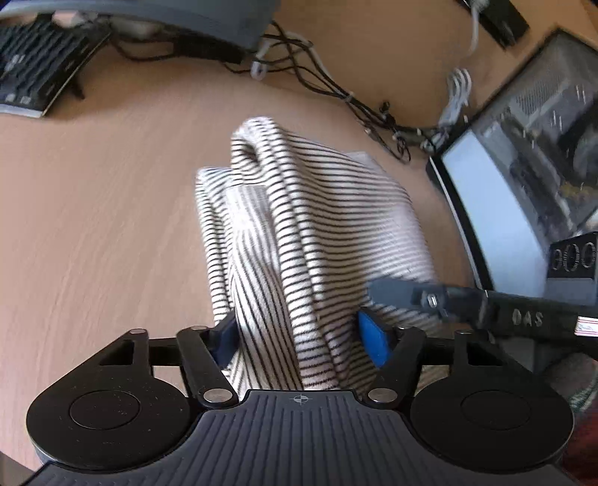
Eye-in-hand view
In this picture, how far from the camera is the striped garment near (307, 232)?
13.0 centimetres
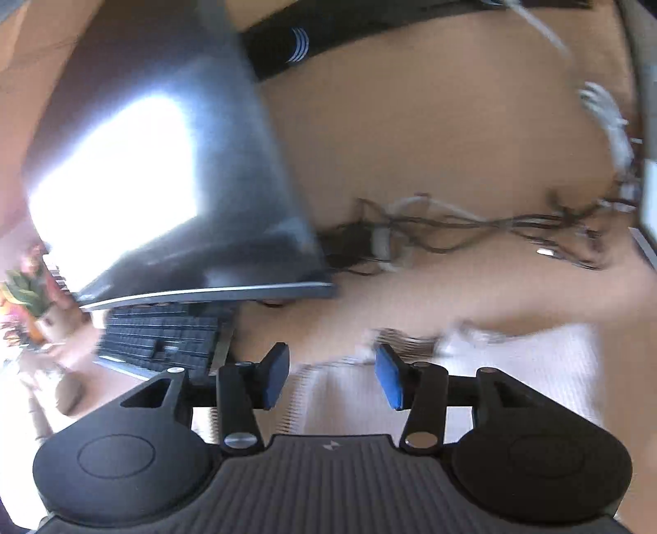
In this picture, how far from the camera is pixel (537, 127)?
28.9 centimetres
